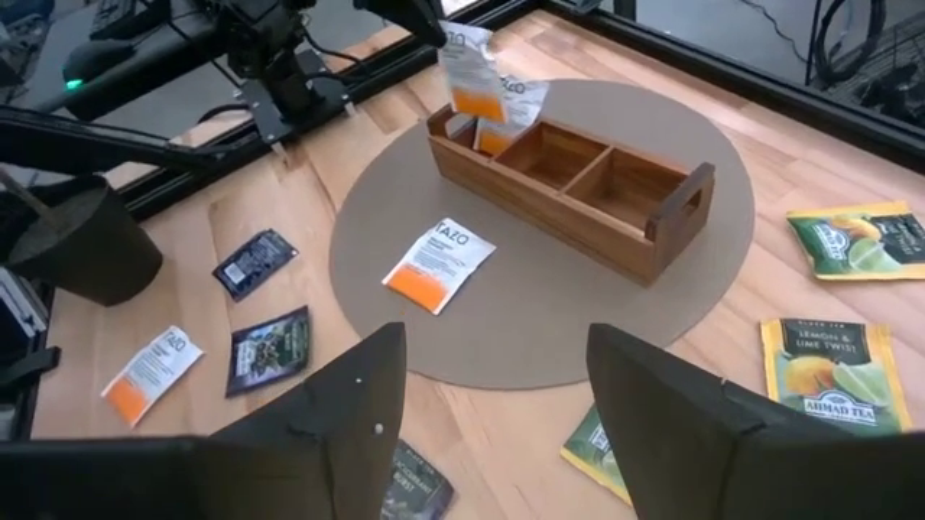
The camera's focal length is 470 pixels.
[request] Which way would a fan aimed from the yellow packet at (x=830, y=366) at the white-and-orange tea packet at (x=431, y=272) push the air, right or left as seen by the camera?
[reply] left
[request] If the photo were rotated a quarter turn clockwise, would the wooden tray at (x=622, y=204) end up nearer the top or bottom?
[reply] bottom
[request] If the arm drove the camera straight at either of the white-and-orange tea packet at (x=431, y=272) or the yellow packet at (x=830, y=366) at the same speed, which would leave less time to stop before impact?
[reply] the yellow packet
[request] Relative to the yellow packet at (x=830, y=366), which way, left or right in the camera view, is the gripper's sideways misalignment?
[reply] left
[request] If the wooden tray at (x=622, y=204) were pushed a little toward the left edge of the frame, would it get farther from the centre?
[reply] no
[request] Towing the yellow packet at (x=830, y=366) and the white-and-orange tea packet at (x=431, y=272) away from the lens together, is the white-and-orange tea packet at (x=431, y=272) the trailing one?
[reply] no
